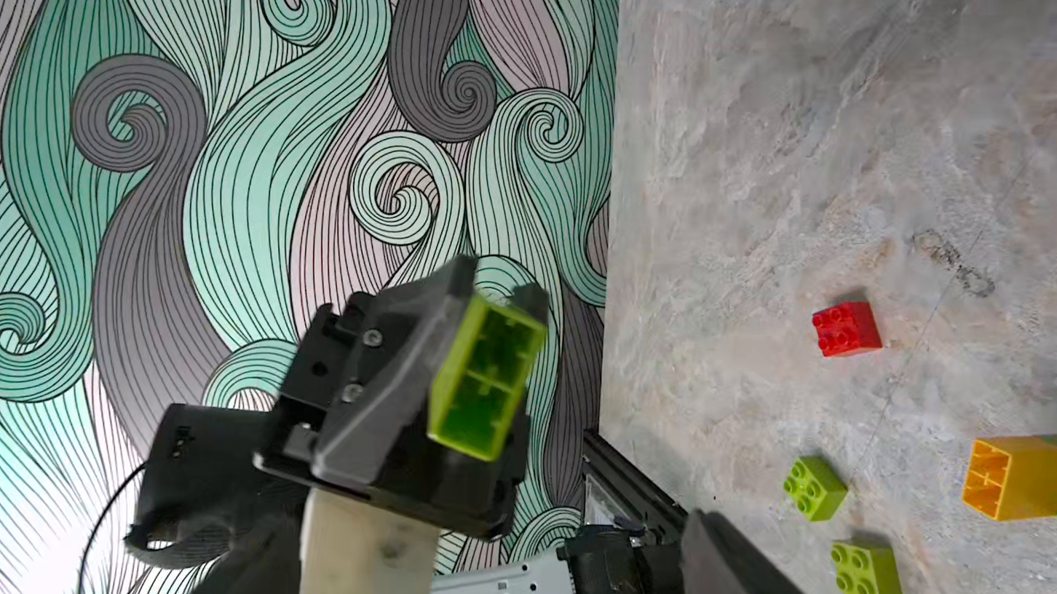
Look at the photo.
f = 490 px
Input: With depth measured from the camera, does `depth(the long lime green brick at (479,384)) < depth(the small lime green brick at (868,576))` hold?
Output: yes
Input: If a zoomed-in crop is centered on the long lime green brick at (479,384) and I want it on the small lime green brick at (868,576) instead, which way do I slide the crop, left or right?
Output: right
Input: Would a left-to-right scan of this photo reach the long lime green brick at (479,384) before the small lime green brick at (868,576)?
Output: yes
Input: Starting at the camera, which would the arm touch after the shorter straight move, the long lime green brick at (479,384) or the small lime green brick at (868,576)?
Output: the long lime green brick
